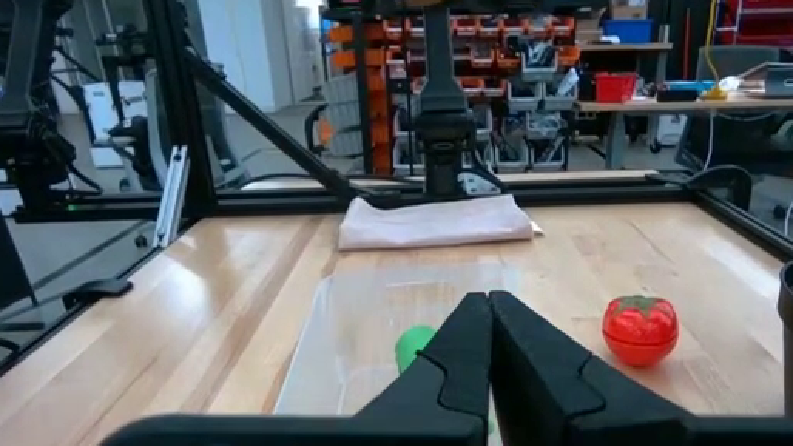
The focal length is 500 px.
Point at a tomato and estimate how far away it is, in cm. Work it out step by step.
Position in the image: (639, 317)
Endpoints: (640, 297), (640, 366)
Size in pixels = 366 - 297 = 69 px
Real size ≈ 5.1 cm
Distance = focal length · real size / size in pixels = 500 · 5.1 / 69 = 37.0 cm
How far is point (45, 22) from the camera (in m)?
0.69
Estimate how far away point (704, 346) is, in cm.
39.5
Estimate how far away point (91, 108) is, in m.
3.58
